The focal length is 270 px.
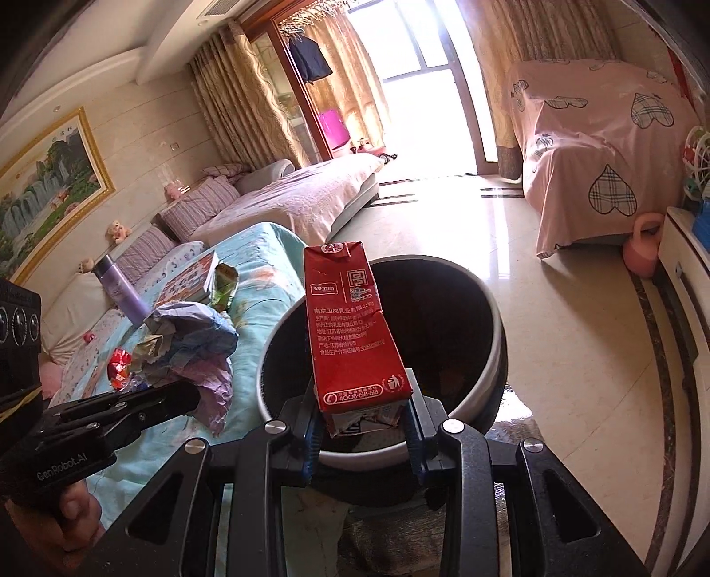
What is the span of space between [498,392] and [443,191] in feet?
6.048

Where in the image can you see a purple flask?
[120,289]

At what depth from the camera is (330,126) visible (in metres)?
2.732

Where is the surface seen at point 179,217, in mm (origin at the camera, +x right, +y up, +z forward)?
(-1507, 734, 1842)

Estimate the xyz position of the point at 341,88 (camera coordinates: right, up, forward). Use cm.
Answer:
(-23.3, 275.7, 268.6)

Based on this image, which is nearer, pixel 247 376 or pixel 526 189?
pixel 247 376

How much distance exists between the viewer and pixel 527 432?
0.322 metres

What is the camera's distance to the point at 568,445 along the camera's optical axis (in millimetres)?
421

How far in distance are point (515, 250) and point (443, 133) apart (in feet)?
8.019

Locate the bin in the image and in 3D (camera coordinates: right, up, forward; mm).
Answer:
(493,355), at (79, -30, 147)

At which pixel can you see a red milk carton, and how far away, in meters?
(351, 329), 0.105 meters

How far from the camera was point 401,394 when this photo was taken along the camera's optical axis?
0.090m

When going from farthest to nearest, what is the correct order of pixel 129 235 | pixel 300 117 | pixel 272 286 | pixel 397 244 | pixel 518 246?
pixel 300 117 → pixel 129 235 → pixel 397 244 → pixel 518 246 → pixel 272 286

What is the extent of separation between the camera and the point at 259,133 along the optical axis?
2.079m

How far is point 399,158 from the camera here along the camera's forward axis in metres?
2.835

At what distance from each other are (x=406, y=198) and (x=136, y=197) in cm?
241.8

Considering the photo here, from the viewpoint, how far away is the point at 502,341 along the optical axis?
0.160 meters

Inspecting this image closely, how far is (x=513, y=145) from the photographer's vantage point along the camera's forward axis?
52.08 inches

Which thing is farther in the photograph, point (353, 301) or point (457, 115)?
point (457, 115)

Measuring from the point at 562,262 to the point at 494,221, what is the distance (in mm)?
490
